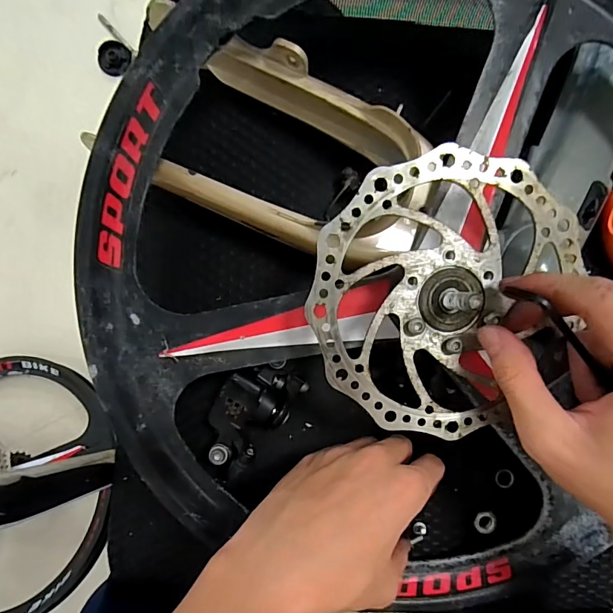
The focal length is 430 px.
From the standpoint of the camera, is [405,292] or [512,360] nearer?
[512,360]

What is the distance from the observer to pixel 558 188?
0.957 feet

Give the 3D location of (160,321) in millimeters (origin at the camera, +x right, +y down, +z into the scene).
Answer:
(-89, 13, 263)

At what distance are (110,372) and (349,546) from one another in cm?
16.8

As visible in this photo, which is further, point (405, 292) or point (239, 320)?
point (239, 320)

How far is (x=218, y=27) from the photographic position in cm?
25.7

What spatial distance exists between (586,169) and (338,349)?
0.704ft

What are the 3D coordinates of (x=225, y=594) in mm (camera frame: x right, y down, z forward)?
(-36, 131, 175)

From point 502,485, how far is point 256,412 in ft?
0.612

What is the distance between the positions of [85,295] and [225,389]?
9.8cm

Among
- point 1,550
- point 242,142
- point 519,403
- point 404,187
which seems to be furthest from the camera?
point 1,550

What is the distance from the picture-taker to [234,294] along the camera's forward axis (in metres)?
0.310

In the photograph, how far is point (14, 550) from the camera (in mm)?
714

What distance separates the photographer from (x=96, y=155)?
0.247 metres

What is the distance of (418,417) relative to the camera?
0.234 meters

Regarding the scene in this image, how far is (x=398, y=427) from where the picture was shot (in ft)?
0.765

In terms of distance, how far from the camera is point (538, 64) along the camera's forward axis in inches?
10.54

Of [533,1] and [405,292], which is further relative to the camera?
[533,1]

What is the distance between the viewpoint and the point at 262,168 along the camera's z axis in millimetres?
327

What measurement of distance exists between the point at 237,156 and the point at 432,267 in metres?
0.172

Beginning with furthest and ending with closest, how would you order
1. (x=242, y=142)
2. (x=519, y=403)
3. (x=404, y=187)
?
(x=242, y=142) > (x=404, y=187) > (x=519, y=403)

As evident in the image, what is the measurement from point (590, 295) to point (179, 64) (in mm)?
240

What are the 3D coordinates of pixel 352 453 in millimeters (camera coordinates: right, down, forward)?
(27, 88, 237)
